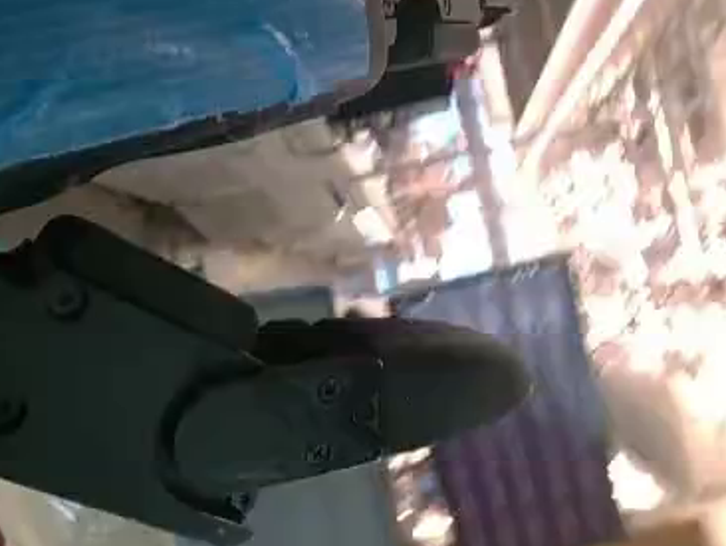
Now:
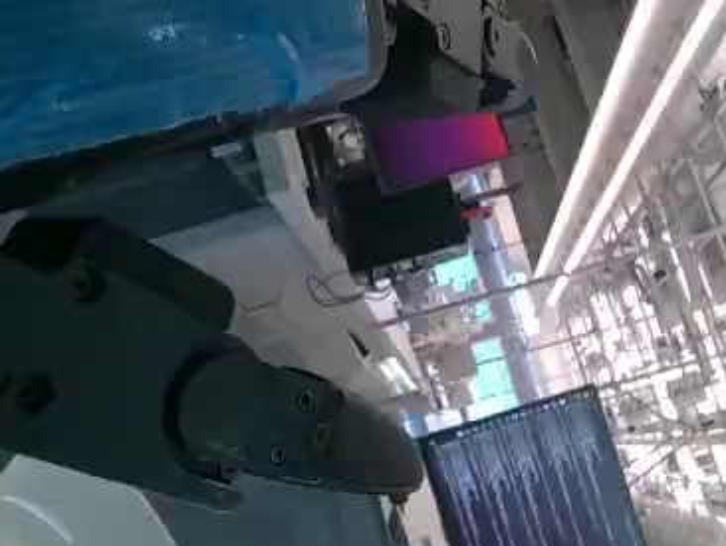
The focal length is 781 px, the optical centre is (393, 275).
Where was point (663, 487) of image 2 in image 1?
[622, 347]
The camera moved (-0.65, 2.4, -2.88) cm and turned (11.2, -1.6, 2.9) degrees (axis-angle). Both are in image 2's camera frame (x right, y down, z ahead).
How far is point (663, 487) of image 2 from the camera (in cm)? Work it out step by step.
Match in image 1: (622, 347)
Lens distortion: small
With the camera's turn undone = (622, 347) rotated by (-11.2, 1.6, -2.9) degrees = (662, 494)
Parallax in y = 494 − 487 = 7 px, too small to triangulate
Depth by eye ≈ 548.4 cm
